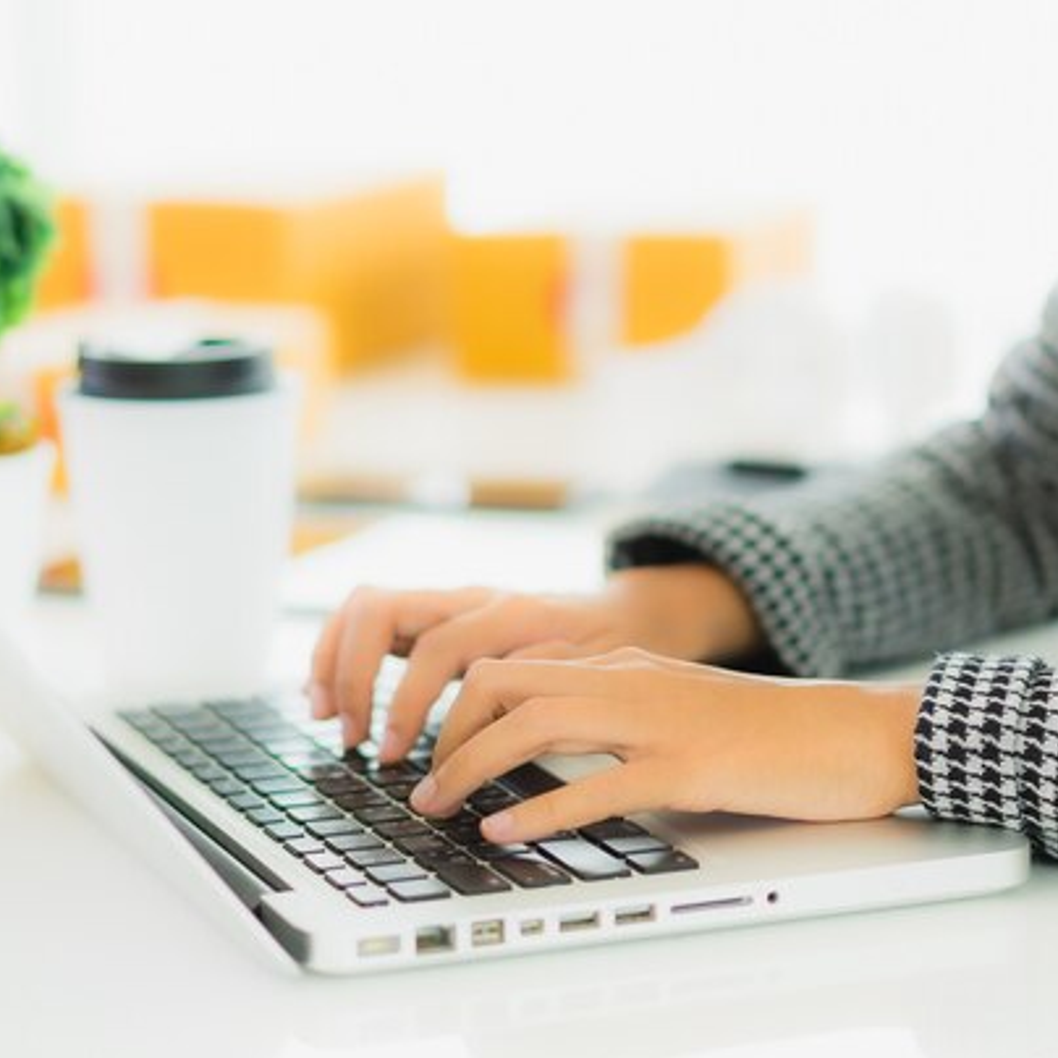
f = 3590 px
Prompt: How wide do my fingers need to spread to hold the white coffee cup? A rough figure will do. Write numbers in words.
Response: nine centimetres

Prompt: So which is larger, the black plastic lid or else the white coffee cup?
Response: the white coffee cup

